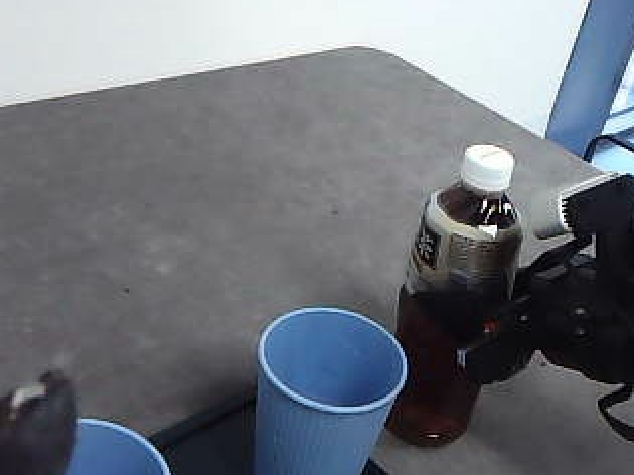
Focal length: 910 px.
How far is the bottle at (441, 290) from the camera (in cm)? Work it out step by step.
Actual span ≈ 6.1 cm
Endpoints: (405, 280), (497, 307)
Span in pixels = √((497 − 405)² + (307 − 280)²) = 96 px
Distance = focal length × actual span ÷ span in pixels = 910 × 6.1 ÷ 96 = 57.8 cm
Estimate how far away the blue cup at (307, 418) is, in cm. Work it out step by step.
Actual span ≈ 7.0 cm
Endpoints: (255, 416), (382, 421)
Span in pixels = √((382 − 255)² + (421 − 416)²) = 127 px
Distance = focal length × actual span ÷ span in pixels = 910 × 7.0 ÷ 127 = 50.2 cm
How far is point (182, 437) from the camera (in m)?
0.57
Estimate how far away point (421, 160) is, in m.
1.01
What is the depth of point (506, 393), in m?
0.70
